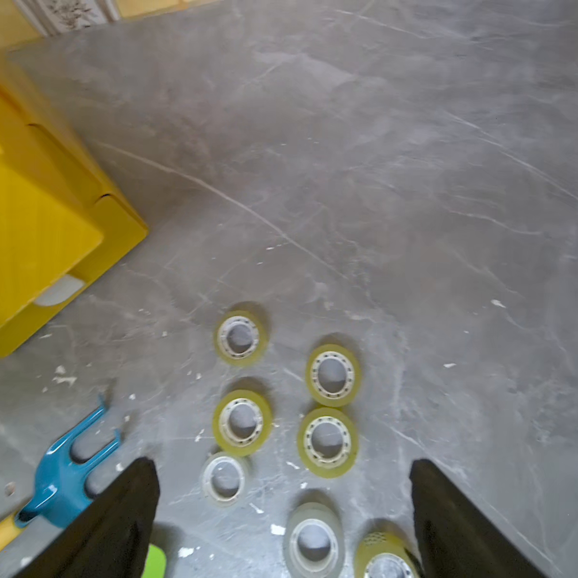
The estimated width of the yellow-green tape roll located at (239, 442) is 49 mm.
